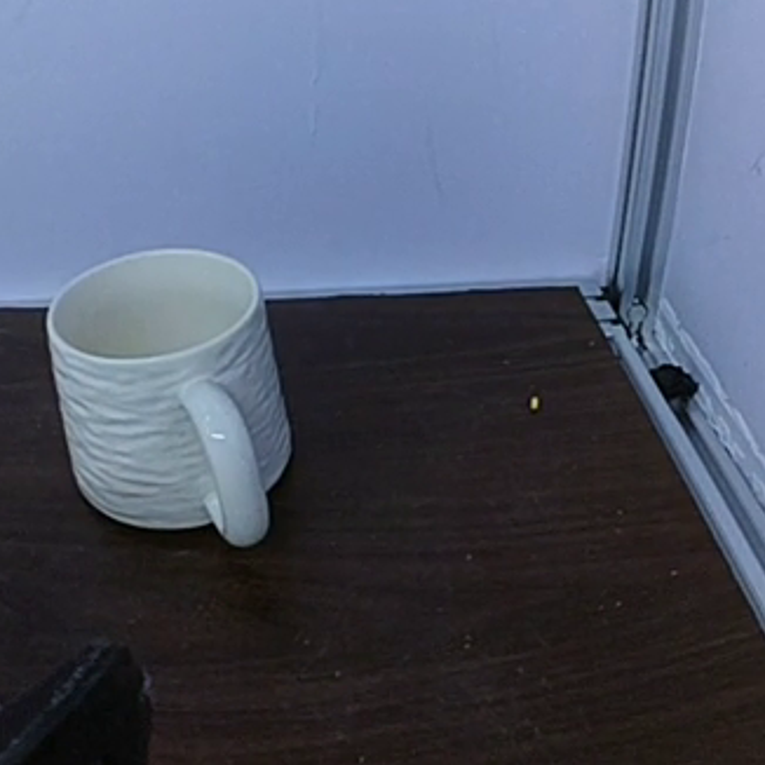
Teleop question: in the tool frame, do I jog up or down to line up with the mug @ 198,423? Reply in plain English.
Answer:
For pointing at the mug @ 198,423, the required vertical shift in the gripper's frame is down.
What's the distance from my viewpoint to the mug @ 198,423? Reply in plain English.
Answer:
From the lens, the mug @ 198,423 is about 10.4 inches away.
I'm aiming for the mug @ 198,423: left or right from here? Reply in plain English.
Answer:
For alignment with the mug @ 198,423, the direction of travel is left.
